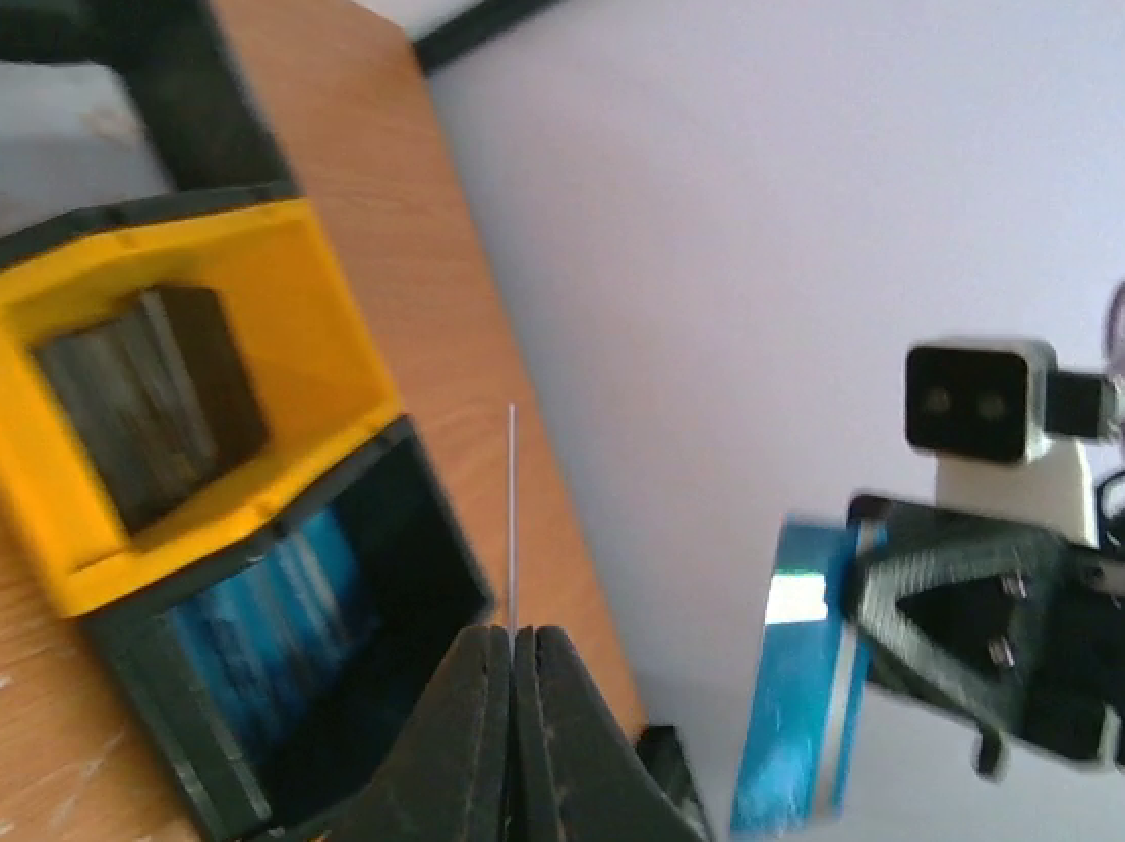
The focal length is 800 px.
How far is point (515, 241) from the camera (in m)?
0.803
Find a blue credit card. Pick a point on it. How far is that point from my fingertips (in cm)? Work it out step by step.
Where the fingertips would meet: at (507, 676), depth ~ 9.5 cm
Blue credit card: at (794, 769), depth ~ 21.0 cm
Forward = object depth - fingertip depth = 21.0 - 9.5 = 11.5 cm
Right of the fingertips ~ 7.8 cm
Down from the fingertips ~ 6.7 cm
Total distance = sqrt(forward**2 + right**2 + down**2) = sqrt(11.5**2 + 7.8**2 + 6.7**2) = 15.4 cm
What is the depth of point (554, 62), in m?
0.769
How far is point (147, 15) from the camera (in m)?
0.376
